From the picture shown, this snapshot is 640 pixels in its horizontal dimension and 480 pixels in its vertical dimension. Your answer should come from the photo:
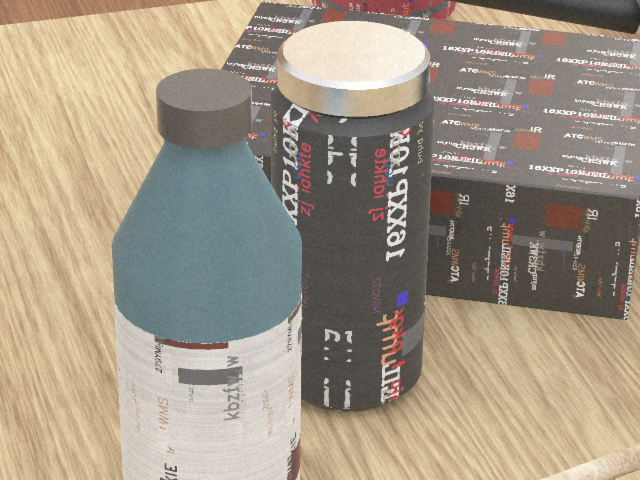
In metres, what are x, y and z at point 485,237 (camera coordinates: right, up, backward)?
(0.071, 0.001, -0.825)

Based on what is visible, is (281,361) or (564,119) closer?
(281,361)

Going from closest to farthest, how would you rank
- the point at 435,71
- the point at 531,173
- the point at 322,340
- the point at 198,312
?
the point at 198,312 → the point at 322,340 → the point at 531,173 → the point at 435,71

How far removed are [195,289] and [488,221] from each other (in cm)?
24.3

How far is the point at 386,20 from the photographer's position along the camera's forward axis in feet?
3.113

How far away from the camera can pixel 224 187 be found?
60.4cm

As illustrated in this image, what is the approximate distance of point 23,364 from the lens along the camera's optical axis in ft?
2.617

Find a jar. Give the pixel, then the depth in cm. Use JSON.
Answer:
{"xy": [356, 204], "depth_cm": 71.6}

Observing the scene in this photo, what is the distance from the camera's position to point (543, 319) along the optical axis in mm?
832

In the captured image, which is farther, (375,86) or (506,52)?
(506,52)

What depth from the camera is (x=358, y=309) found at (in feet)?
2.427

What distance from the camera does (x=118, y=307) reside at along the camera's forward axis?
24.83 inches

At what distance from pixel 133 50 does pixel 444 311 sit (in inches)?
11.93

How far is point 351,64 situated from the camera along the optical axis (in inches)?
27.85

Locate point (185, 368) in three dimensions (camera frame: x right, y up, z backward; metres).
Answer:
(-0.043, -0.041, -0.621)

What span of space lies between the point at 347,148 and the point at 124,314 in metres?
0.121

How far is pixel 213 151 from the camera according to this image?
1.971 ft

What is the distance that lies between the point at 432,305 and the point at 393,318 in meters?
0.094
